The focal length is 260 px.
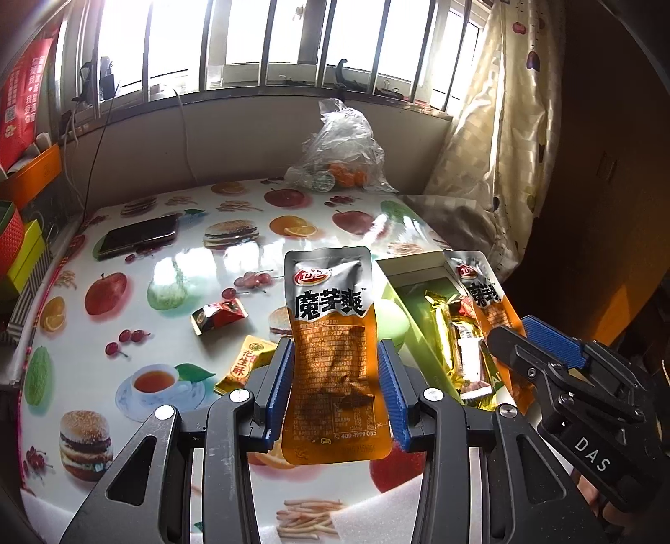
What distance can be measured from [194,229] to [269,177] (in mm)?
279

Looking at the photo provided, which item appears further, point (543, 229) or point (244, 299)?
point (543, 229)

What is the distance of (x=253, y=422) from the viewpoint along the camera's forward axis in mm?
69

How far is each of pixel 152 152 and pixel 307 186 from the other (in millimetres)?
385

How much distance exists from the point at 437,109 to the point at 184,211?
31.55 inches

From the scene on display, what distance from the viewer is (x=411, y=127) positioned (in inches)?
25.09

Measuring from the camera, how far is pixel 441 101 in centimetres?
63.3

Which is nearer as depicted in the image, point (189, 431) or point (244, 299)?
point (189, 431)

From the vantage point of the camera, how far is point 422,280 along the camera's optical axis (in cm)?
36.5

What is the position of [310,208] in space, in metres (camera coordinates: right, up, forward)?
(-0.044, 0.140, 0.481)

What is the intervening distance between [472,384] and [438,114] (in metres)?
0.768

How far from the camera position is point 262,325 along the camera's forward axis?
0.925 ft

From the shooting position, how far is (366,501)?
6.32 inches

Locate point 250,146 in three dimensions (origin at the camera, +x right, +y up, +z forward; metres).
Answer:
(-0.196, 0.320, 0.529)

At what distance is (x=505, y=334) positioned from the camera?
118 mm

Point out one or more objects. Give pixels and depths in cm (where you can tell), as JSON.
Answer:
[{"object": "crumpled clear plastic bag", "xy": [344, 146]}, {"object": "dark phone", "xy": [140, 238], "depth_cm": 34.5}, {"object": "barred window", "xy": [251, 42]}, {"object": "small yellow wrapped candy", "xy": [247, 364]}]

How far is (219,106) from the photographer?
0.438 m

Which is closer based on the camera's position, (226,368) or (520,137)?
(226,368)
